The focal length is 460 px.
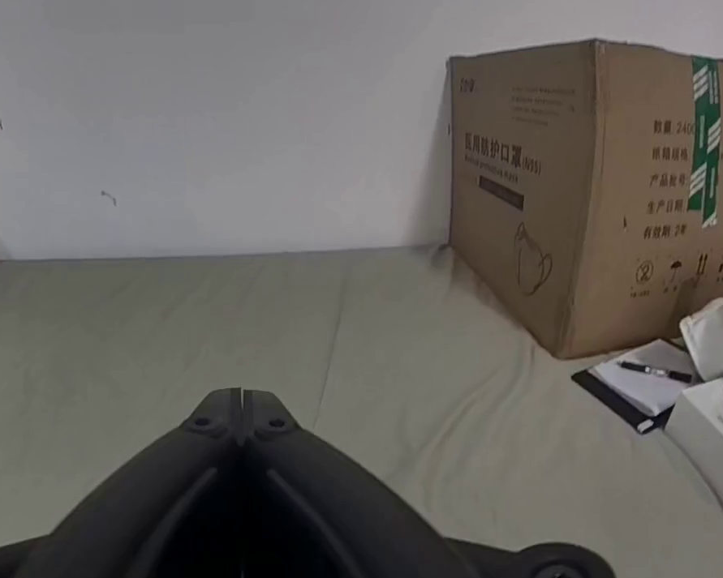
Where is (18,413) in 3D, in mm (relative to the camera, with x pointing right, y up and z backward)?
(-463, -201, -517)

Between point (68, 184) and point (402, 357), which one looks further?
point (68, 184)

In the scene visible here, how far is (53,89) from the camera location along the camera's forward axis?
920 mm

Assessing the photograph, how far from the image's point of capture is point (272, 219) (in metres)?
1.17

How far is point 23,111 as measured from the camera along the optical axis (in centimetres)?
92.3

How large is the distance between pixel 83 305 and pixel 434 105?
0.97m

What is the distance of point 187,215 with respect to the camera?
1.12 m

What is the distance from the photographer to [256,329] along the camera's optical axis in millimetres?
813

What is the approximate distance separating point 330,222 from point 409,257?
225mm

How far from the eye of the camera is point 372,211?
3.982 ft

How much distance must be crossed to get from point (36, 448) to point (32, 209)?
86.8 centimetres

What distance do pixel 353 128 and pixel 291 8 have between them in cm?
34.0

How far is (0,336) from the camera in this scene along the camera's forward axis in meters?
0.69

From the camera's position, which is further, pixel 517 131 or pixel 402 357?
pixel 517 131

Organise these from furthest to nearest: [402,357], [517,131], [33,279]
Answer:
[33,279] → [517,131] → [402,357]

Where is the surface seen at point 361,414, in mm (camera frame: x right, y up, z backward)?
(5, -169, -620)

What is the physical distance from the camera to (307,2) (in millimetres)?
972

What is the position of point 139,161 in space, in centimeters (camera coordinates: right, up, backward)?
(-56.0, 31.9, -104.7)

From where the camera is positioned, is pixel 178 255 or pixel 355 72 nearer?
pixel 355 72

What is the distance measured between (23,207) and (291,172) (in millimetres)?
768

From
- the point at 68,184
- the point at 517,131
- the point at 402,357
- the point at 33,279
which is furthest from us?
the point at 68,184

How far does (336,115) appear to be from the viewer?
1.10 metres

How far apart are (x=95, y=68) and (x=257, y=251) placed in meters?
0.65
